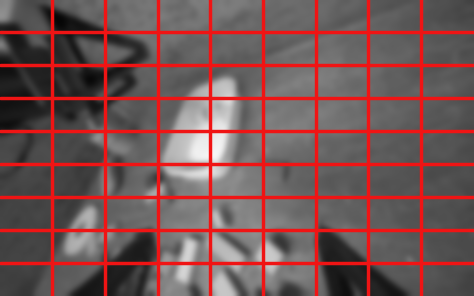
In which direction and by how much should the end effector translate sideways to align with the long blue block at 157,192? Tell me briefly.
Best guess: 7.6 inches to the left.
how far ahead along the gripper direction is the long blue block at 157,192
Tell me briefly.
10.1 inches in the pointing direction.
